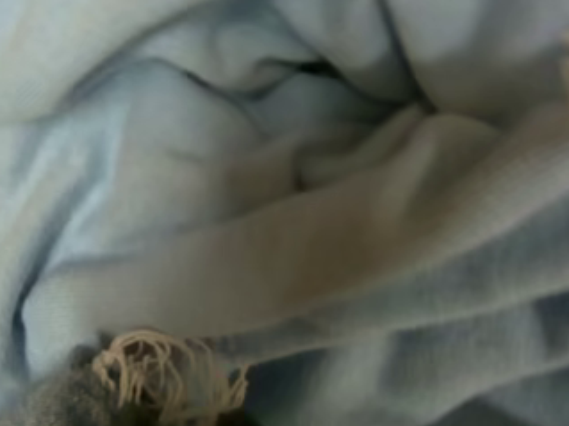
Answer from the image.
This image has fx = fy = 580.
How far away from the viewer does pixel (430, 255) sit (mm)? No need to be exact. Leave out the unit.
80
Any idea how far pixel (216, 321) is from pixel (341, 11) (mm)? No need to be exact. Leave out the unit.
52
the depth at pixel (147, 296) (mm)? No need to be exact. Leave out the unit.
96
Pixel (341, 11) — depth (mm)? No need to be exact. Leave out the unit.
93
distance camera pixel (354, 179)
Answer in mm. No need to be exact. Leave out the unit.
87
What's the straight distance from pixel (354, 179) over to pixel (8, 102) (mm)? No need to be exact. Leave out the unit.
64
Give the 3D distance separating pixel (430, 255) and pixel (354, 214). Answer in mm. No need to be exact. Leave out the unit.
12
